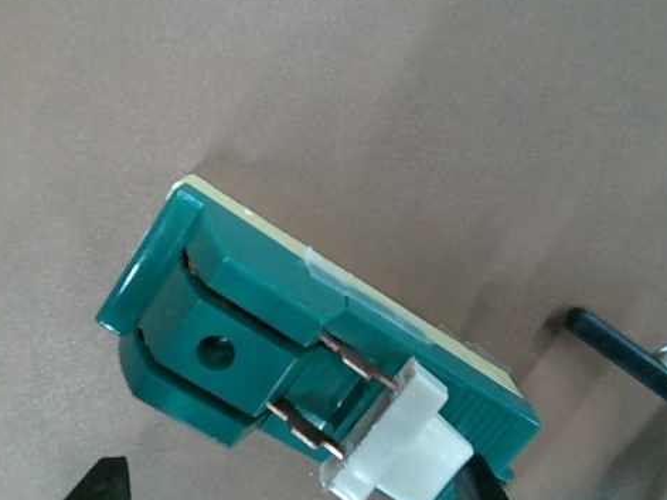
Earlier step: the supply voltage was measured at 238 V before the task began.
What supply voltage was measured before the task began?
The supply voltage was measured at 238 V.

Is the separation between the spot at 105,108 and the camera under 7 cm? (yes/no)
No.

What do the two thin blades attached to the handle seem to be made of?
Copper-coloured metal

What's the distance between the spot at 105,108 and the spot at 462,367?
12.1 cm.

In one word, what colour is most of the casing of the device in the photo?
Green

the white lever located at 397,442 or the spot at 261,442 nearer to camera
The white lever located at 397,442.

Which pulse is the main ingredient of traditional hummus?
Chickpeas

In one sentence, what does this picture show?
A green knife-style electrical switch with a white handle and copper-coloured blades lies on a plain brownish-grey surface, with black parts visible near the edges.

